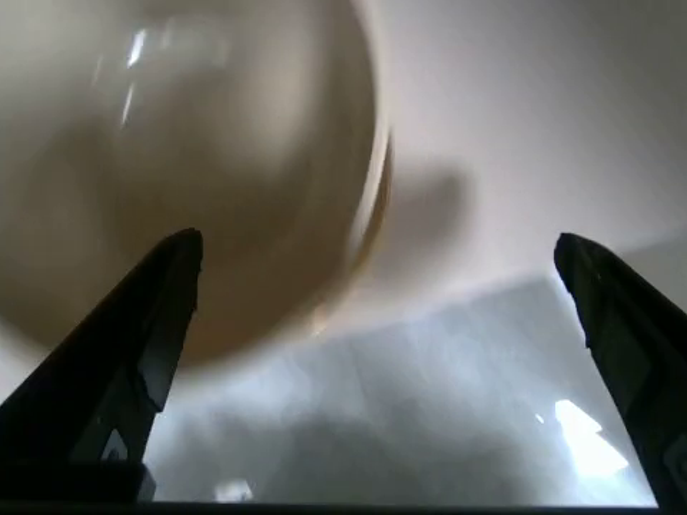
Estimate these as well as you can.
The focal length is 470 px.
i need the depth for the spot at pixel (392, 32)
Approx. 7.6 inches
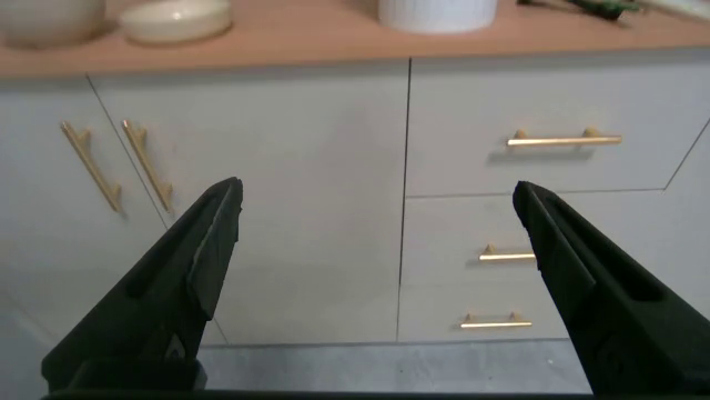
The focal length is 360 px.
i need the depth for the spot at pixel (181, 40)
Approx. 15.3 inches
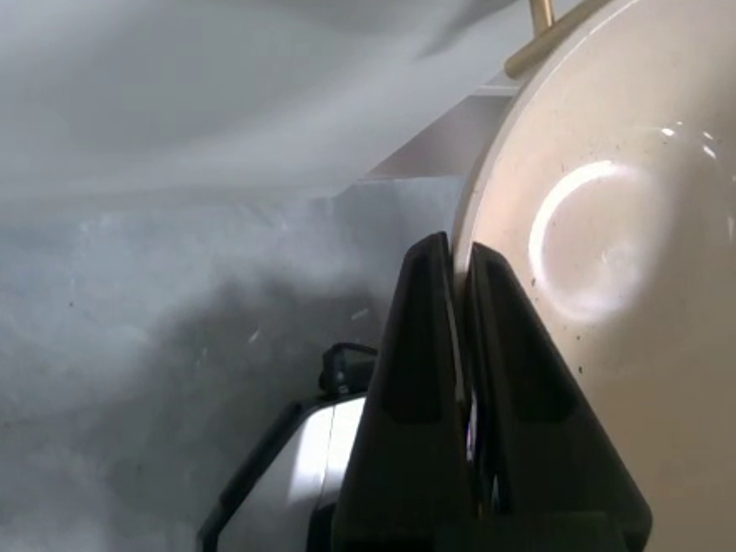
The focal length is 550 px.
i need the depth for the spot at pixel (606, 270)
Approx. 7.4 inches
